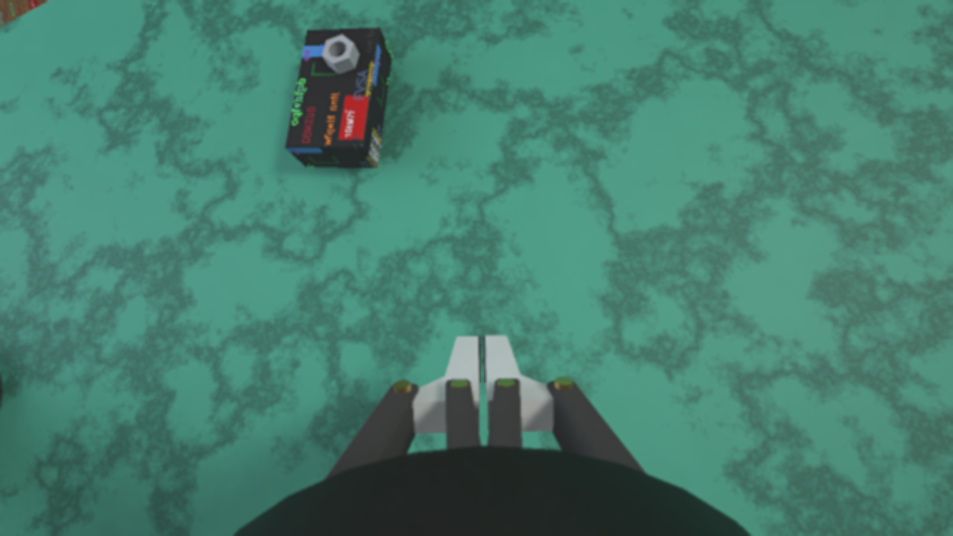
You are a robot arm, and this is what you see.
fingers to the nut seen at (337, 49) forward along the gripper's axis: 11.5 cm
fingers to the box seen at (340, 103) forward along the gripper's axis: 10.3 cm
fingers to the spot at pixel (727, 139) forward along the gripper's axis: 9.4 cm
fingers to the spot at pixel (195, 367) forward along the gripper's axis: 7.2 cm
fingers to the spot at pixel (456, 73) forward along the gripper's axis: 13.3 cm
side shift to align with the box seen at (340, 103): 7.7 cm left
fingertip centering move for the nut seen at (337, 49): 8.0 cm left; 12.8 cm up
